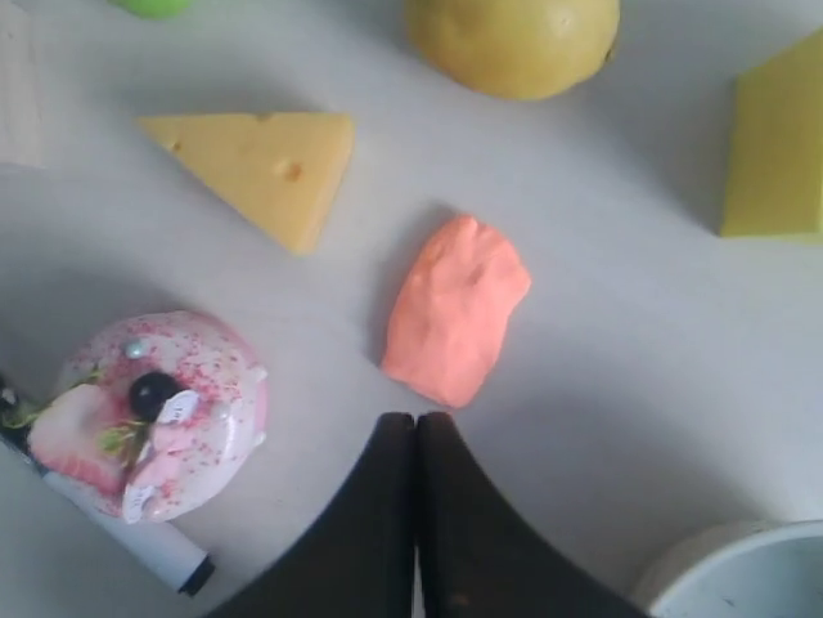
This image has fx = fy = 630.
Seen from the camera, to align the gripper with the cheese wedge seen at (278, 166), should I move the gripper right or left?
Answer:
left
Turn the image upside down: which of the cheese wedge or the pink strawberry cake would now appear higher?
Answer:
the pink strawberry cake
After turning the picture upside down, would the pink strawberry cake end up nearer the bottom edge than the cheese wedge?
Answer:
no
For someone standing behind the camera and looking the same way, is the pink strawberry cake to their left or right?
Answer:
left
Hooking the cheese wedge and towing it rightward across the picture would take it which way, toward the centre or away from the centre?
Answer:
toward the centre
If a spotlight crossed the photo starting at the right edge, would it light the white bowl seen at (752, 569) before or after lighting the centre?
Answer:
before
